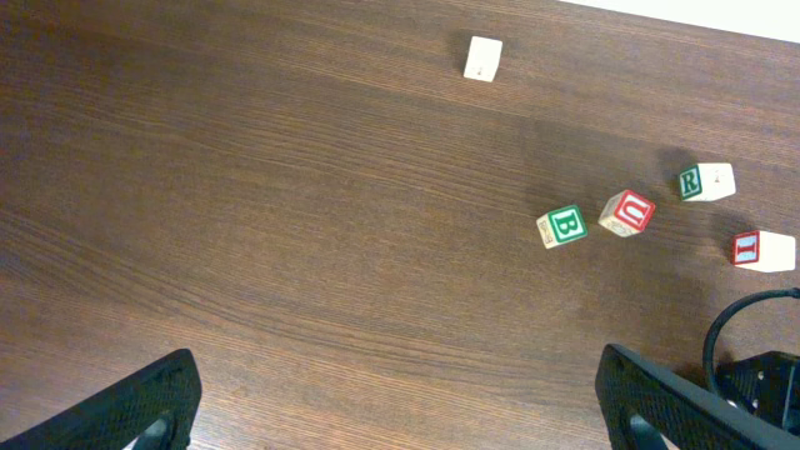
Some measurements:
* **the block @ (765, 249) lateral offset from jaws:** right 32.8cm
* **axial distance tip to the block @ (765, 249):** 24.5cm
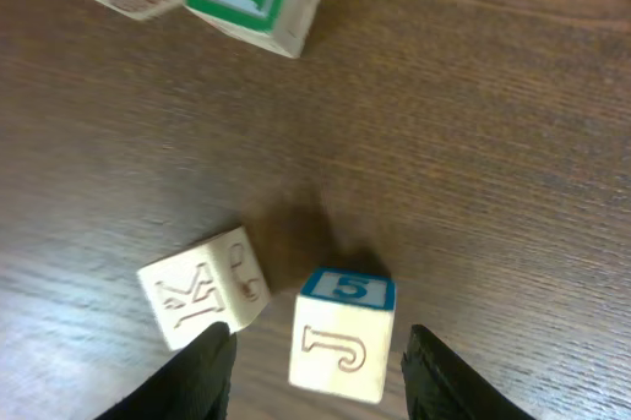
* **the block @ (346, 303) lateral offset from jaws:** right 0.9cm
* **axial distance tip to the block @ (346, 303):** 2.4cm
